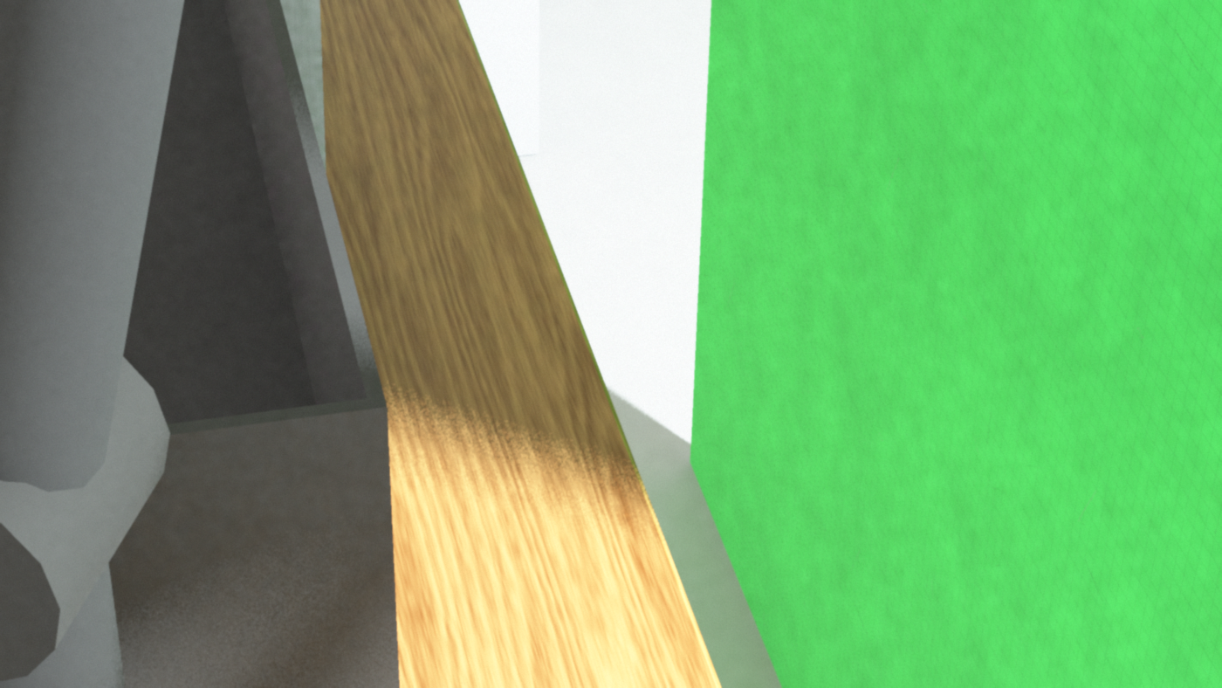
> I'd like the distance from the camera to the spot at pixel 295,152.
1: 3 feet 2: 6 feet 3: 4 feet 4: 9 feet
1: 3 feet
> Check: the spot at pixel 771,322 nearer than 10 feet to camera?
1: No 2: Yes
2: Yes
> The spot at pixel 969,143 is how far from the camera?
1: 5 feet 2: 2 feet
1: 5 feet
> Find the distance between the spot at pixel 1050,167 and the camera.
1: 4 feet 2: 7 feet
1: 4 feet
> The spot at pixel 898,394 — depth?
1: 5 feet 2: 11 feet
1: 5 feet
